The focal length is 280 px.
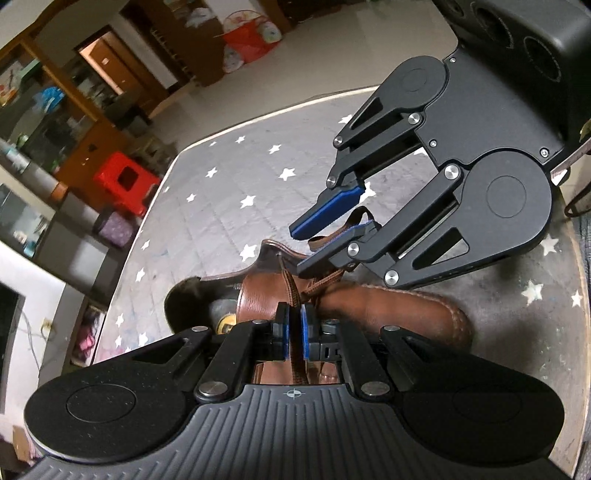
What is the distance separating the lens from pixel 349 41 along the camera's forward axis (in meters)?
2.157

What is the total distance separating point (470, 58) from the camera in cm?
9.4

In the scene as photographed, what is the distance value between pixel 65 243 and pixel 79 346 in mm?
802

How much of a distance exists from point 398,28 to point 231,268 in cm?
291.4

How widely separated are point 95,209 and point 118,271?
61.2 centimetres

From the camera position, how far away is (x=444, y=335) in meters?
0.148

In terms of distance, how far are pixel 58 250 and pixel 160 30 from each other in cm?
287.4

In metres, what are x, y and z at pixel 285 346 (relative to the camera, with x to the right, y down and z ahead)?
(-0.004, 0.043, 0.108)

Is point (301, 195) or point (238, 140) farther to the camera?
point (238, 140)

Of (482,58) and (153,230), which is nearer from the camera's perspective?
(482,58)

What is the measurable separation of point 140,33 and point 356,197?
16.847 ft

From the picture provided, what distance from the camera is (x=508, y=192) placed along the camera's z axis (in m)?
0.079

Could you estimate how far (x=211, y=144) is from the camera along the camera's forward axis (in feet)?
1.755

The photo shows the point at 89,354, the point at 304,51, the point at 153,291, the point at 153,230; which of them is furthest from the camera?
the point at 304,51

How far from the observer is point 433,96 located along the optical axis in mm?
109

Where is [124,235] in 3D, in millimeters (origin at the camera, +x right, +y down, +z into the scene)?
(-1243, -51, 1748)

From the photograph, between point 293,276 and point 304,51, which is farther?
point 304,51

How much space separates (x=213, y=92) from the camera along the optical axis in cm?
292.1

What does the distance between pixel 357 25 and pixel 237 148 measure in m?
3.066

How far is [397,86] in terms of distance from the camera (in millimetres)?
127

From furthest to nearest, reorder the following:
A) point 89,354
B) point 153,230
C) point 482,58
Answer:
1. point 89,354
2. point 153,230
3. point 482,58

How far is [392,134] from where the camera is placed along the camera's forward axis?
131 mm

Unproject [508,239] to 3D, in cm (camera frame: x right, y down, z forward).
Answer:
(7.9, -0.1, 7.9)
